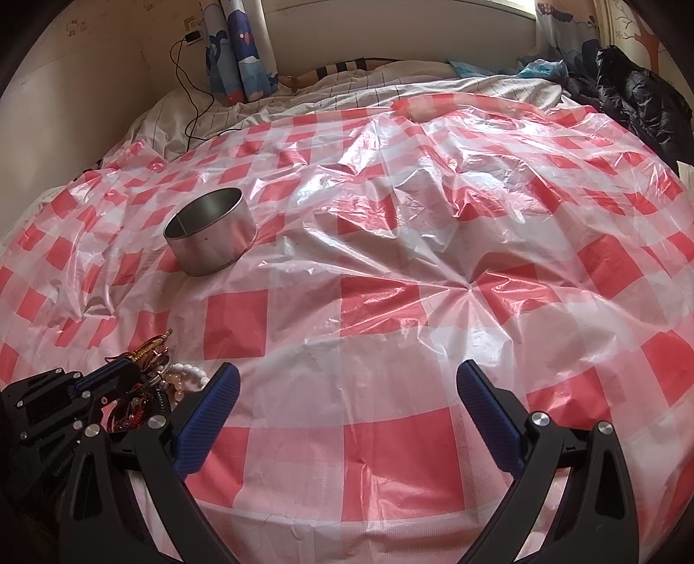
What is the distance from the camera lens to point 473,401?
0.090 meters

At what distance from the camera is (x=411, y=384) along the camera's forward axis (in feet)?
0.453

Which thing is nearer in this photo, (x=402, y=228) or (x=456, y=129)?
(x=402, y=228)

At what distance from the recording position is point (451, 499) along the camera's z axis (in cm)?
8.8

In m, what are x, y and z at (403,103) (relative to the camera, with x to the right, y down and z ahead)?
(0.121, -0.415, 0.476)

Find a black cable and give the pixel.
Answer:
(201, 109)

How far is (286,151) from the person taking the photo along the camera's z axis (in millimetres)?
421

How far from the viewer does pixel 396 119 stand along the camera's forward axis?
1.478 feet

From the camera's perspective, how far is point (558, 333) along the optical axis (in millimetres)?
136

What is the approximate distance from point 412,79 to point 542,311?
86.2 cm

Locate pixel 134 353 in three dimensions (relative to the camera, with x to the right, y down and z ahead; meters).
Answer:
(-0.185, 0.054, 0.172)

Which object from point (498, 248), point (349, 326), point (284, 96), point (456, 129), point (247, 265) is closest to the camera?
point (349, 326)

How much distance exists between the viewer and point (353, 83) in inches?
25.30

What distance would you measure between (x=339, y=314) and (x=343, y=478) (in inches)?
4.27

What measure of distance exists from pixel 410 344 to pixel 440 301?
47 millimetres

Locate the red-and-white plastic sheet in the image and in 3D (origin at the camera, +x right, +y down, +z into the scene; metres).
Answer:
[390,303], at (0.029, 0.009, 0.185)

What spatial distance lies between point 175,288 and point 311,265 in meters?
0.159

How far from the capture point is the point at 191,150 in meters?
0.577

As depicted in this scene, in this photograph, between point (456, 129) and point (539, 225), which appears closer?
point (539, 225)
